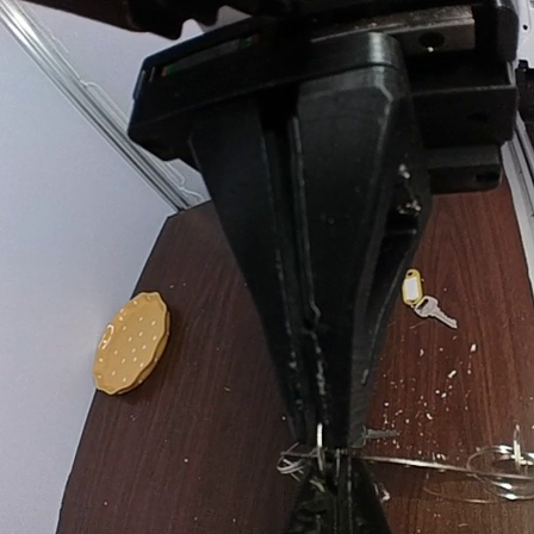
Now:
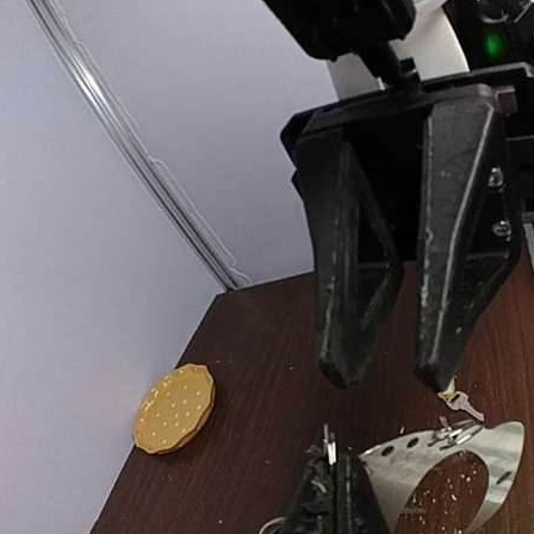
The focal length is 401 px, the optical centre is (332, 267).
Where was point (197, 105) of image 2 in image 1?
hidden
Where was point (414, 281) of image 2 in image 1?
hidden
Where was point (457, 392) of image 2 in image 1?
[425, 297]
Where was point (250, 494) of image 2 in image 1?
[213, 426]
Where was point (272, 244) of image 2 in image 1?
hidden
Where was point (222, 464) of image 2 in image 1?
[182, 396]
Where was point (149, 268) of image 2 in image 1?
[93, 198]
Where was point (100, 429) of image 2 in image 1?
[60, 376]
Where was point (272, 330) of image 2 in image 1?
[224, 247]
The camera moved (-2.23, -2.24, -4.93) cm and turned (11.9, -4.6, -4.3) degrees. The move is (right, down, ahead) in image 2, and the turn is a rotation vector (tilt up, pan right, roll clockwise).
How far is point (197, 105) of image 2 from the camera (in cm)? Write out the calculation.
Match in image 1: hidden, so can't triangulate
Estimated depth ≈ 69.7 cm
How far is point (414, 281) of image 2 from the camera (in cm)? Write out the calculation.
Match in image 1: hidden, so can't triangulate
Estimated depth ≈ 64.7 cm
